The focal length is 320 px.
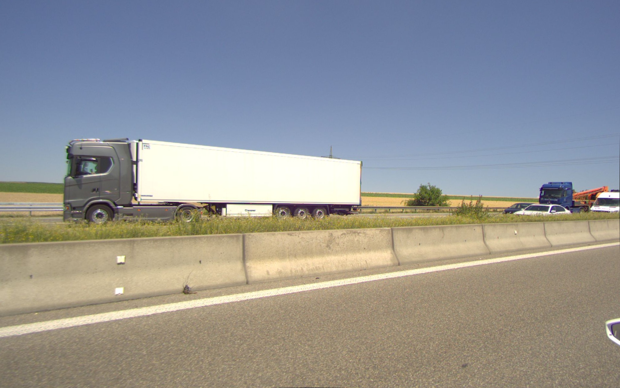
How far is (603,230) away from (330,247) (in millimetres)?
13798

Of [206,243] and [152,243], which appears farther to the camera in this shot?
[206,243]

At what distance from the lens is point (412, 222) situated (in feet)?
27.3

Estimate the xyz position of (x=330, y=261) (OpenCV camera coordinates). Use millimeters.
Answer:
(365, 1230, 6262)

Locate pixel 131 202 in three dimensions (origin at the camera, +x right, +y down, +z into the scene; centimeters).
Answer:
(-866, 27, 1526)

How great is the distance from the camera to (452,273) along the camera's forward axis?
624cm

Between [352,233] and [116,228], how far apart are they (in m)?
4.52

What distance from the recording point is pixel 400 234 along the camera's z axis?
7.48m

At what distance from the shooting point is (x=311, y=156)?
20.0m

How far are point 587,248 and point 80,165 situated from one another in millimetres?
19602

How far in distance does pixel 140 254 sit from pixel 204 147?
12.9 metres

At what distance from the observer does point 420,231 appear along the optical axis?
7826mm

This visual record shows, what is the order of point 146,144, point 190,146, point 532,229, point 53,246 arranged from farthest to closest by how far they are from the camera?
point 190,146, point 146,144, point 532,229, point 53,246

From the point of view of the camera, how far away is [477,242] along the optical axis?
8881 millimetres

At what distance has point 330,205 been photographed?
68.9ft

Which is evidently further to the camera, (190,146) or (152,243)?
(190,146)

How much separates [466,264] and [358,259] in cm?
256

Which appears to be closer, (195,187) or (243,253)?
(243,253)

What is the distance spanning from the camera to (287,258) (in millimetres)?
5910

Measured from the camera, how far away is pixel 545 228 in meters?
11.1

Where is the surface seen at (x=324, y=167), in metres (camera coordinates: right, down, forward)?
(0.79, -1.81, 20.54)

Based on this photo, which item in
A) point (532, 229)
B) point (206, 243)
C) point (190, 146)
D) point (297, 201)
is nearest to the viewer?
point (206, 243)

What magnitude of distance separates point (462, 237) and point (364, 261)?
3.56m
